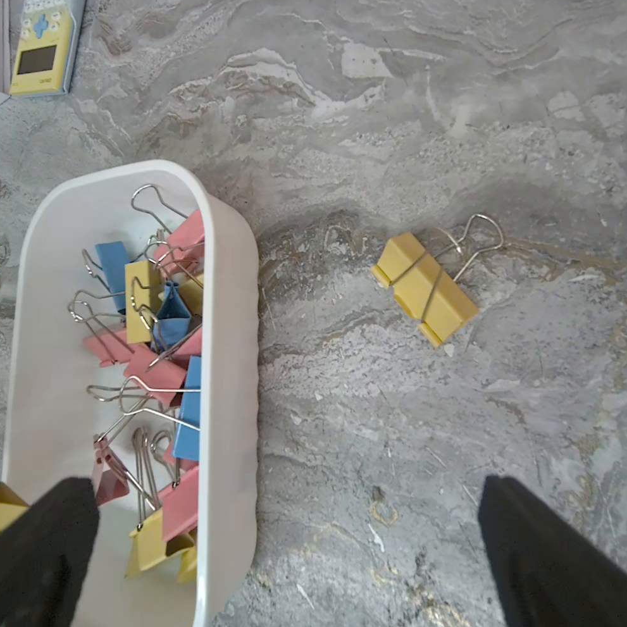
Query: lateral offset of the loose yellow clip at (422, 286) from the gripper fingers?
1) left by 6.3 cm 2) right by 6.3 cm
Result: 2) right by 6.3 cm
Query: how far do the fingers have to go forward to get to the loose yellow clip at (422, 286)
1) 2.5 cm 2) 11.7 cm 3) 25.4 cm 4) 5.4 cm
Result: 2) 11.7 cm
